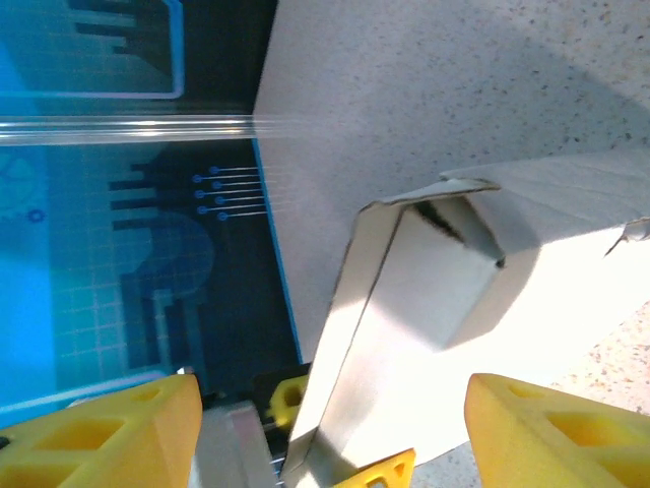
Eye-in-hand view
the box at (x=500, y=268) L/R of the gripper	Right
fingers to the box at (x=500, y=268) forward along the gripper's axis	0.2 in
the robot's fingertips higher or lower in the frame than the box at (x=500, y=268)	Lower
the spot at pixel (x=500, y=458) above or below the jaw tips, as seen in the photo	Below
